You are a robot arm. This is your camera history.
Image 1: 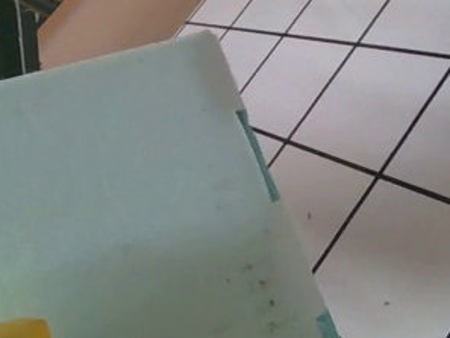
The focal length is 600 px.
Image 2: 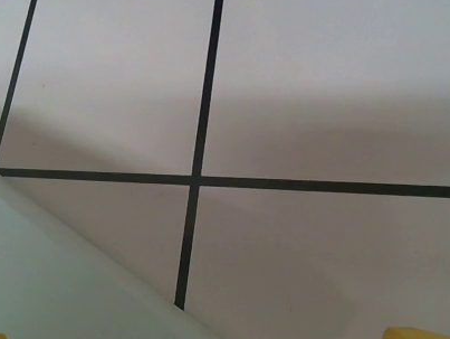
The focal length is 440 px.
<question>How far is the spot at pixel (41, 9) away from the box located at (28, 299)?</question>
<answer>Roughly 16.0 cm</answer>
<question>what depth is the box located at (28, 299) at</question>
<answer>Roughly 11.9 cm</answer>
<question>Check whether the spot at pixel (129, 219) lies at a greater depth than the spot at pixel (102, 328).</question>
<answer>Yes</answer>
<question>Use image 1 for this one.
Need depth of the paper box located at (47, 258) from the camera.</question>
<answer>Roughly 10.5 cm</answer>
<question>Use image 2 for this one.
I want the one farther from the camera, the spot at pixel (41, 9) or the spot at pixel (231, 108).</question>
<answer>The spot at pixel (41, 9)</answer>
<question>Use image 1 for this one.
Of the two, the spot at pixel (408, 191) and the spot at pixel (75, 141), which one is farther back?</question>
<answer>The spot at pixel (408, 191)</answer>
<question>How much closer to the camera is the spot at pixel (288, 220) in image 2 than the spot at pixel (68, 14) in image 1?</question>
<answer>56.8 cm</answer>
